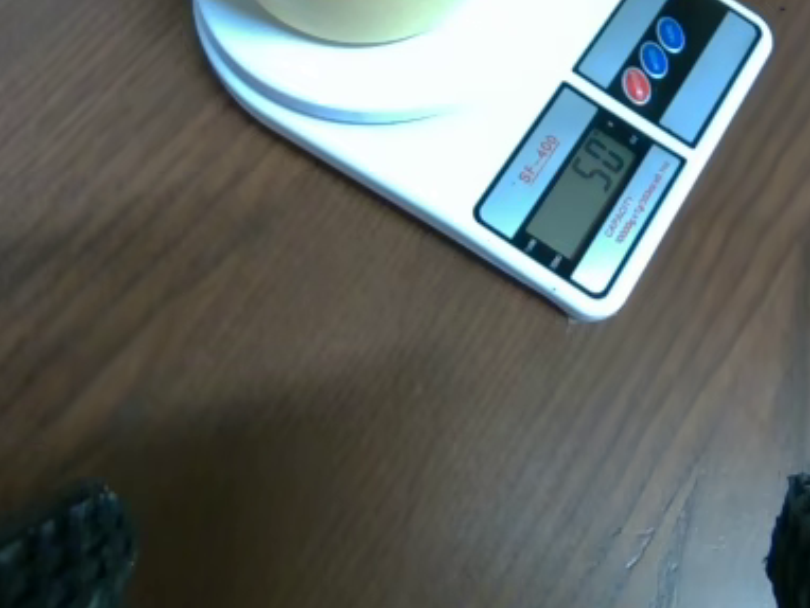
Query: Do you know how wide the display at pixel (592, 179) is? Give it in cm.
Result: 2.0 cm
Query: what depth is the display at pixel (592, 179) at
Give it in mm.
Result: 251 mm
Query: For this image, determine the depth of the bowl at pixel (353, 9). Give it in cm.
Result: 21.6 cm
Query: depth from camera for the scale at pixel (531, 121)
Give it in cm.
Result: 25.4 cm
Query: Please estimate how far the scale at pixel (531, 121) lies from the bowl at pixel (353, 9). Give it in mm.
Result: 76 mm
